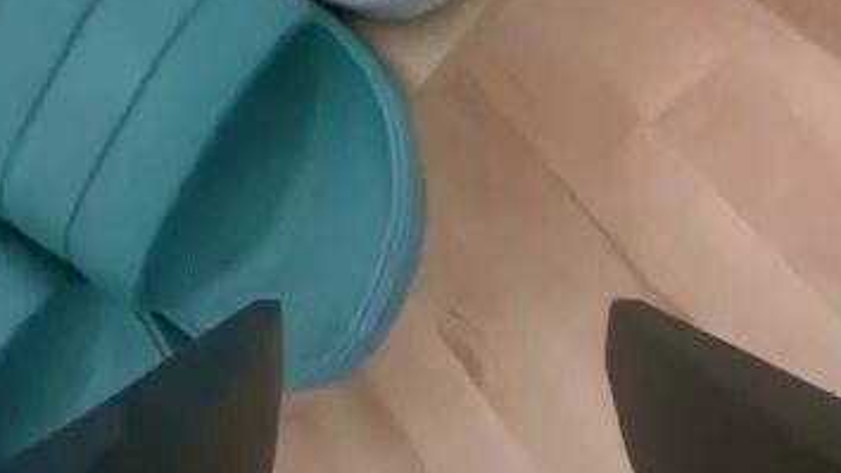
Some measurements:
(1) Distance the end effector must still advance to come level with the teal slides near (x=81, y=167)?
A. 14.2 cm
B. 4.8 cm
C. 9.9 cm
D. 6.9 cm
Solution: C. 9.9 cm
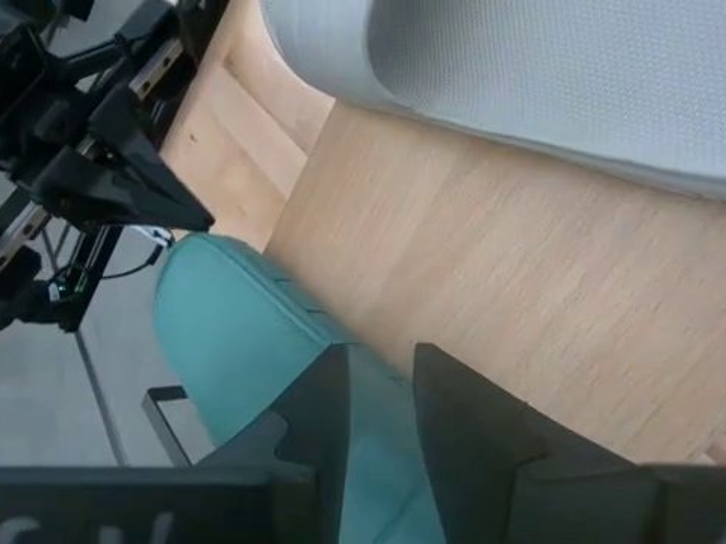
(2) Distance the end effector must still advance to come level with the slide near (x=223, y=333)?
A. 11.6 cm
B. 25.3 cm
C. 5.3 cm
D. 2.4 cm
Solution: A. 11.6 cm
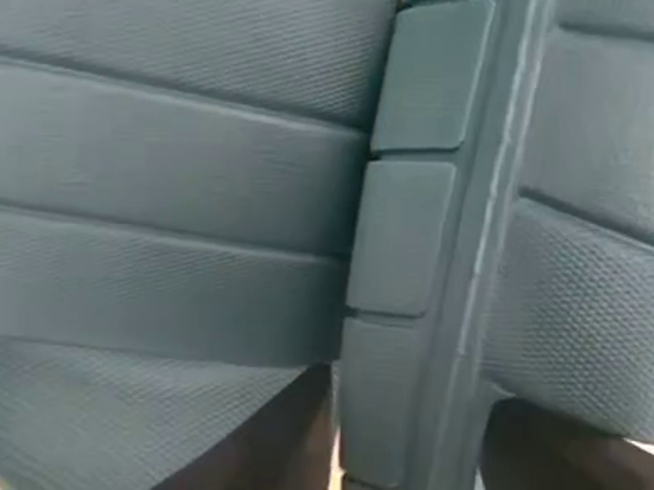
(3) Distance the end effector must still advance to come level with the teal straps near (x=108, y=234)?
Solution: 0.6 cm
